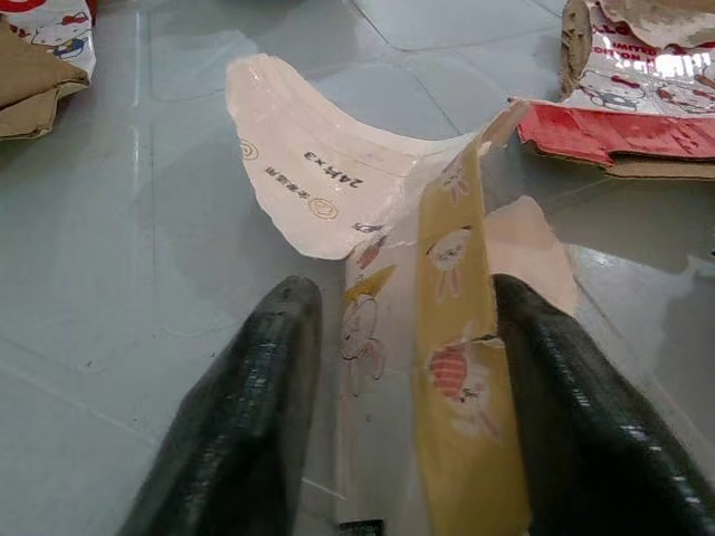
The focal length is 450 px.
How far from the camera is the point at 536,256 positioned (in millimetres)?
118

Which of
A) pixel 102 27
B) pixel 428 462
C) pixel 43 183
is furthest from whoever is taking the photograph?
pixel 102 27

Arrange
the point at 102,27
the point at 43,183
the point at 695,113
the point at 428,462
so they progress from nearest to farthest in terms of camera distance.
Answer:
1. the point at 428,462
2. the point at 43,183
3. the point at 695,113
4. the point at 102,27

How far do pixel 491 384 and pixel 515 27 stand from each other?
226 millimetres

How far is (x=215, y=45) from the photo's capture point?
0.682 feet

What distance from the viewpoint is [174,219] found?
0.432 feet

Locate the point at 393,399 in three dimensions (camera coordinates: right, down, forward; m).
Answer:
(0.007, 0.027, 0.091)

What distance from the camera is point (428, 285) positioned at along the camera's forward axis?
9.9 centimetres

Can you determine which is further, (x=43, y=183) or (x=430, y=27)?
(x=430, y=27)

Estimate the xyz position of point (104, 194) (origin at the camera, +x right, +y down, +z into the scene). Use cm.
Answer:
(-7.7, -2.1, 13.7)

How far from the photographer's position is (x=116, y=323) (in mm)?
108

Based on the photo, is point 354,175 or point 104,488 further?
point 354,175

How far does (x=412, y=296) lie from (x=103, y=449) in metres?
0.070

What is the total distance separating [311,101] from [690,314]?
13.1 centimetres

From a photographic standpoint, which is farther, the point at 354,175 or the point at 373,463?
the point at 354,175

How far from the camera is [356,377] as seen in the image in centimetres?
10.2

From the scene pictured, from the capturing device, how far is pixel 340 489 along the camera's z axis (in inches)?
3.58

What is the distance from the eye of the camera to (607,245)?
132 mm

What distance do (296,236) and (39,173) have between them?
0.284 ft

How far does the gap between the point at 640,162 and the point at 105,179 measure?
165 mm

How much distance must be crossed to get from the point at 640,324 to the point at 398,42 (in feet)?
0.554

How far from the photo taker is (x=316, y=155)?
0.147m

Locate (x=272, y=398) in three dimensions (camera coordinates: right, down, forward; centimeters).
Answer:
(-1.2, 1.9, 6.4)
